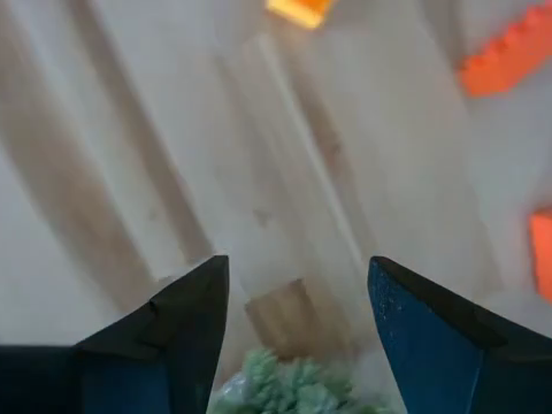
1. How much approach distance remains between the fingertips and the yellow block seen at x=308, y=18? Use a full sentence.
The fingertips would draw level with the yellow block seen at x=308, y=18 after a forward move of 0.145 m.
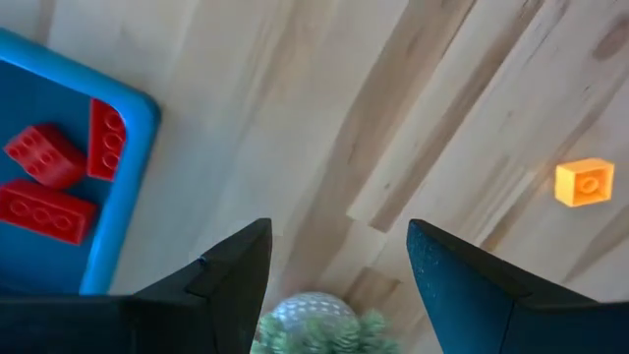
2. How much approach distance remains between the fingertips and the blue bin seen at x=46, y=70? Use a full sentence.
The fingertips would draw level with the blue bin seen at x=46, y=70 after a forward move of 0.093 m.
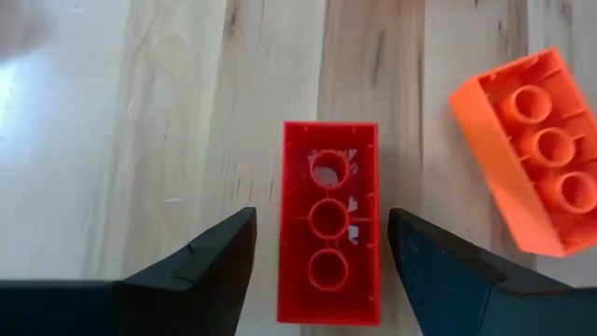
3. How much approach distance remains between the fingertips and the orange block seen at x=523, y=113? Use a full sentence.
The fingertips would draw level with the orange block seen at x=523, y=113 after a forward move of 0.010 m.
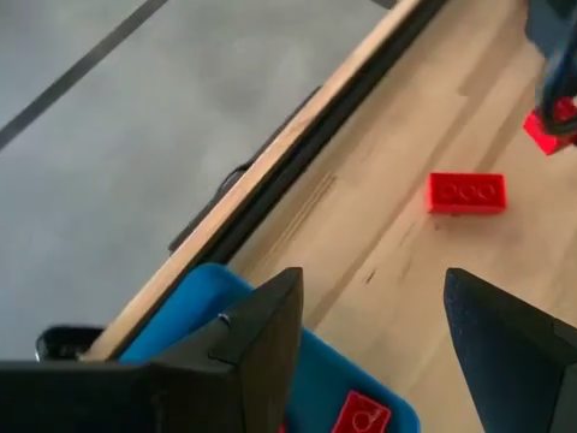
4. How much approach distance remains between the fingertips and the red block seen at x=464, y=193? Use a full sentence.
The fingertips would draw level with the red block seen at x=464, y=193 after a forward move of 0.231 m.
